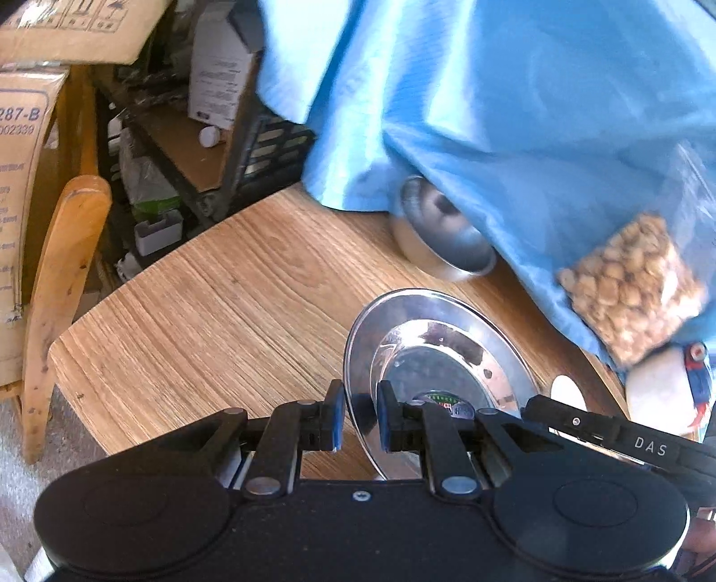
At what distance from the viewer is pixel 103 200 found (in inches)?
7.06

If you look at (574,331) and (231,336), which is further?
(574,331)

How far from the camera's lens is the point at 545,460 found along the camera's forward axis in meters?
0.063

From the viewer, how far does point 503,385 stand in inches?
8.02

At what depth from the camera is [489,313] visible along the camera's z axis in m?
0.362

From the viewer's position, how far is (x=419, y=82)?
0.805ft

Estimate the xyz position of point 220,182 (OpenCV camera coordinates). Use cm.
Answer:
(-12.9, -11.6, 27.2)

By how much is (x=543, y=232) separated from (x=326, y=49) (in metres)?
0.310

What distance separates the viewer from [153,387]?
174mm

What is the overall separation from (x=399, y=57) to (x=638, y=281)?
322 millimetres

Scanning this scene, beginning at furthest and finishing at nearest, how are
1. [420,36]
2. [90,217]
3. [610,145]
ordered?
[610,145] → [420,36] → [90,217]

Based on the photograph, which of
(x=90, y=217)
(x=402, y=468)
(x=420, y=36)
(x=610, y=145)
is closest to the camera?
(x=402, y=468)

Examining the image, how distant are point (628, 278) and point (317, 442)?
35.3 cm

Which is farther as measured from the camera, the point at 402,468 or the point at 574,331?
the point at 574,331

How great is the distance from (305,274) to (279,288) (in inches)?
1.11

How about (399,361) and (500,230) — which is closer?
(399,361)

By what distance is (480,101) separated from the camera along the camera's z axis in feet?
0.889

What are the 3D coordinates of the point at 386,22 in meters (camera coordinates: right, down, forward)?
(0.017, -0.201, 0.169)

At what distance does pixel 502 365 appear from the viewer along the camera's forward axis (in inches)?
8.17

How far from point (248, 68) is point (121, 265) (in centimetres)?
70.9

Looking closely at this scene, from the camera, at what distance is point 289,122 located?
0.280 metres

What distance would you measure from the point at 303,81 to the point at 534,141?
24.4cm

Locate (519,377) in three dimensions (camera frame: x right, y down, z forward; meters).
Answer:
(0.106, 0.046, 0.204)
